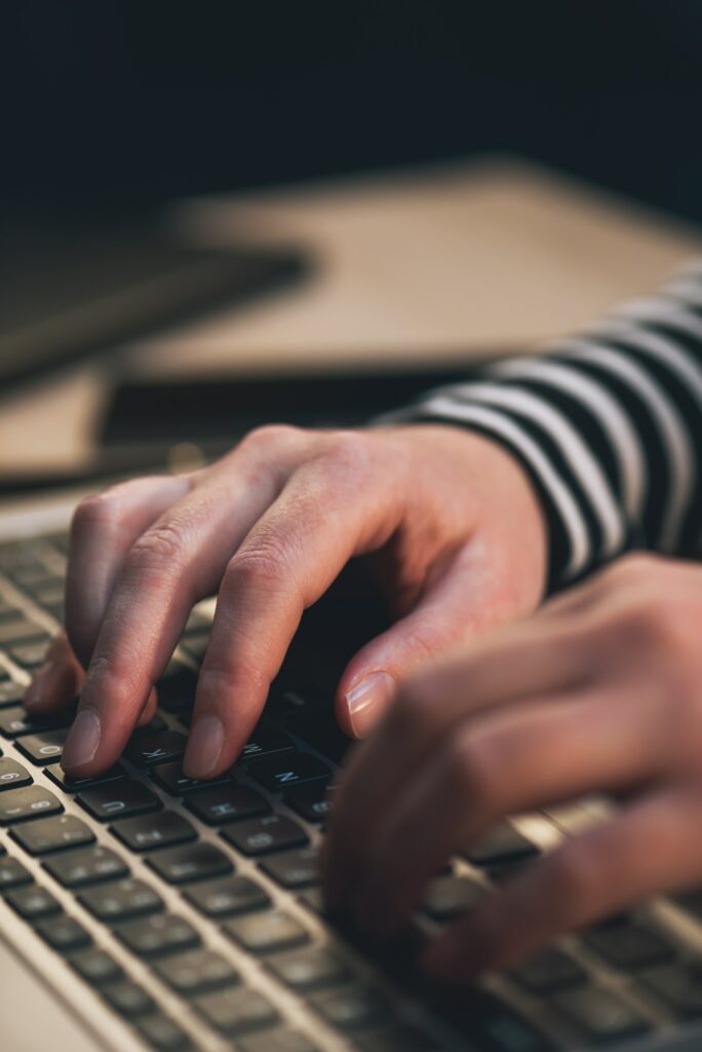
Q: What depth would a depth sensor at the camera report for the keyboard key at (600,1014) (centimetres)? Roughly is fine. Write numbers in words.
A: thirty-two centimetres
Q: Estimate how far from the lens the point at (614,768) is. (Unit: centimetres) Roughly is fine. Write numbers in words.
A: thirty-three centimetres
Q: Of the point at (392,890) and the point at (322,547), which one is farther from the camera?
A: the point at (322,547)
Q: camera to the point at (76,834) distance pls
(Unit: centimetres) Roughly is fine. Write numbers in words.
A: thirty-seven centimetres
Q: Length of the straight line joining the point at (614,768) and the keyboard key at (600,1014) (centimetres)? Roughly is fine. Write numbers in words.
A: four centimetres
Q: Give an estimate of the distance between the point at (76,834) and the point at (322,547). (Unit: centimetres) Roughly is fine. Write numbers in words.
A: eight centimetres
